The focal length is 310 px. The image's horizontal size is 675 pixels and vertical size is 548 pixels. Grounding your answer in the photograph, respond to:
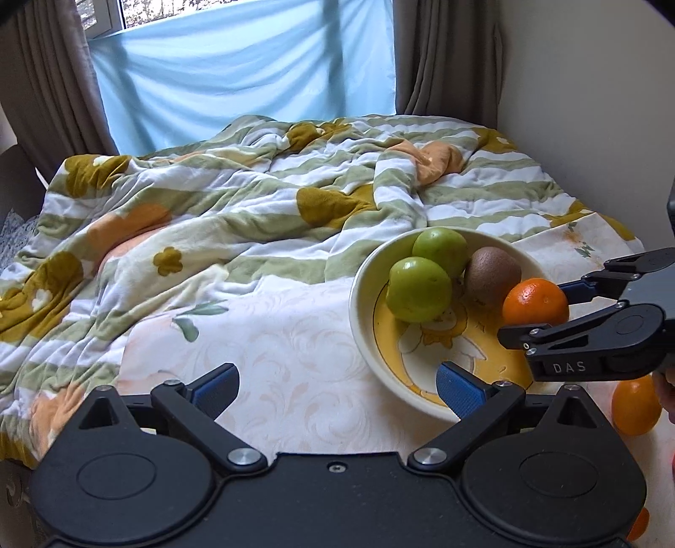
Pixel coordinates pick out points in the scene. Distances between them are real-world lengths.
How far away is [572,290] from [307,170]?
74.4 centimetres

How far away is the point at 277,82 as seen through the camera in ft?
3.535

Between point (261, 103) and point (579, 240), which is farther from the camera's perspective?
point (261, 103)

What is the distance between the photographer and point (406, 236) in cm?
28.6

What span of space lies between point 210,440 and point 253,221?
59.8 cm

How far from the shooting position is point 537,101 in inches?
31.44

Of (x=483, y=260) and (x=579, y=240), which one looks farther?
(x=579, y=240)

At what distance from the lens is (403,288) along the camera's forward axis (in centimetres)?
23.1

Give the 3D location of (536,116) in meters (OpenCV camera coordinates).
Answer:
(0.720, -0.648, 0.838)

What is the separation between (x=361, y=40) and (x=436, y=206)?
3.023ft

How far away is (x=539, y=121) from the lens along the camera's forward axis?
83.5 centimetres

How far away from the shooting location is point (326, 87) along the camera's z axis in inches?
44.72

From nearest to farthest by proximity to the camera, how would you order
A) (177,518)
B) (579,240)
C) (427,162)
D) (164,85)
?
1. (177,518)
2. (579,240)
3. (427,162)
4. (164,85)

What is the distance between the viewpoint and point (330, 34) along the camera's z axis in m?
0.957

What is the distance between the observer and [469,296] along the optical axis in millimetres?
249

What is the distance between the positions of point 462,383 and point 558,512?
0.244ft

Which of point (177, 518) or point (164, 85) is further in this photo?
point (164, 85)

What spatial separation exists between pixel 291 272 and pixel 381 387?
0.358 meters

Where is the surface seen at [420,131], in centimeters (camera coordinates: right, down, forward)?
(28.1, -55.4, 94.0)

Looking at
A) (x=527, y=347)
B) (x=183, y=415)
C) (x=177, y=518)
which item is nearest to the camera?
(x=177, y=518)

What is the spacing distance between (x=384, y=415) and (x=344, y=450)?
38 millimetres

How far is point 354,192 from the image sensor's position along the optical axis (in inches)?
28.28

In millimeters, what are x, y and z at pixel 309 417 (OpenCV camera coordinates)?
(-20, 89, 217)
